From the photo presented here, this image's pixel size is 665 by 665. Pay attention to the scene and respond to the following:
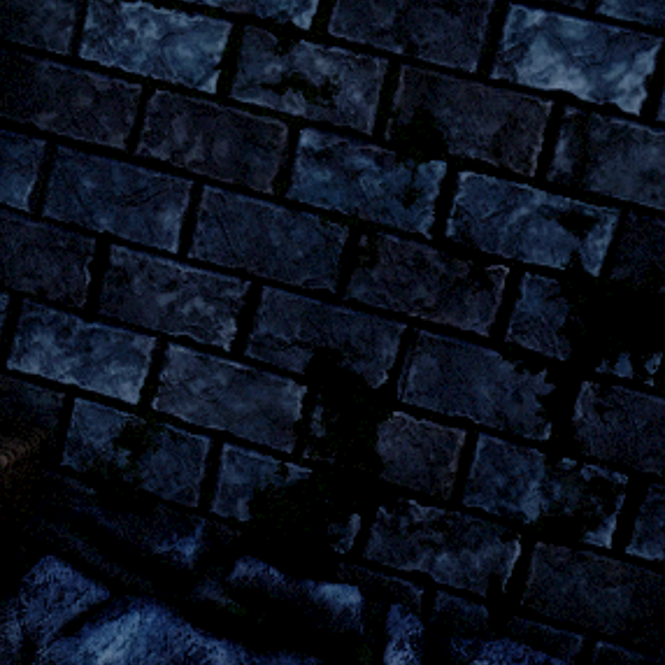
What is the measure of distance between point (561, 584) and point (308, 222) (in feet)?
3.33

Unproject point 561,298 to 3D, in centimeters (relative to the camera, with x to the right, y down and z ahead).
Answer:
(52, -8, 167)

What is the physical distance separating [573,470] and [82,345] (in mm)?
1195

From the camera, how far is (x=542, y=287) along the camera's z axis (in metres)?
1.67

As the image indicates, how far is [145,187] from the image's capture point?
1.78 metres

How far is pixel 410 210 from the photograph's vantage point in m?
1.68

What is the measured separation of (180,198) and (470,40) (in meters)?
0.77

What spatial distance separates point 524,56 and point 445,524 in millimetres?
1092

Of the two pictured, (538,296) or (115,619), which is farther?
(115,619)

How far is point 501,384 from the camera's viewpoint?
68.6 inches

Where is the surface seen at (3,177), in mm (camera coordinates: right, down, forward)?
(-792, -388, 1842)

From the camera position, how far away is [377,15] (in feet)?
5.18

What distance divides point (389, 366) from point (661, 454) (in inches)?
25.3

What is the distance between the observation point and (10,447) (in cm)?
184

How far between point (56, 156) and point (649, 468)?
156cm

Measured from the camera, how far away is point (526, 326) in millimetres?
1697

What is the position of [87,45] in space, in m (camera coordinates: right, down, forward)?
(-0.58, -0.69, 1.72)

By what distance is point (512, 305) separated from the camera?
1690 mm

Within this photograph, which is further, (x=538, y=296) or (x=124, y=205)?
(x=124, y=205)

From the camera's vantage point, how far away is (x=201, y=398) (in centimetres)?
189
